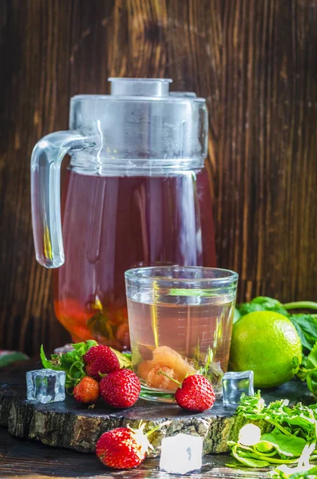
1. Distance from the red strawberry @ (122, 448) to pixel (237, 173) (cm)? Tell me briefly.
Straight line: 38.8 cm.
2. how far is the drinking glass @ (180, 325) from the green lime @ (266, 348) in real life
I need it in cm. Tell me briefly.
Best guess: 8.3 cm.
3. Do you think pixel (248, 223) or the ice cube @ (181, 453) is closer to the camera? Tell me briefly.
The ice cube @ (181, 453) is closer to the camera.
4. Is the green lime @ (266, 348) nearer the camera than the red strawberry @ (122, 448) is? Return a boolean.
false
